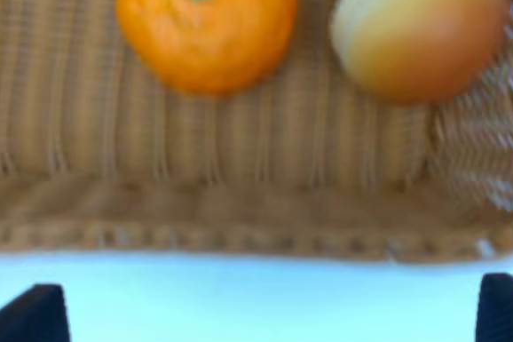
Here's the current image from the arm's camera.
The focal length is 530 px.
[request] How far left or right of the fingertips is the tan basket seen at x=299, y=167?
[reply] 1.9 centimeters to the right.
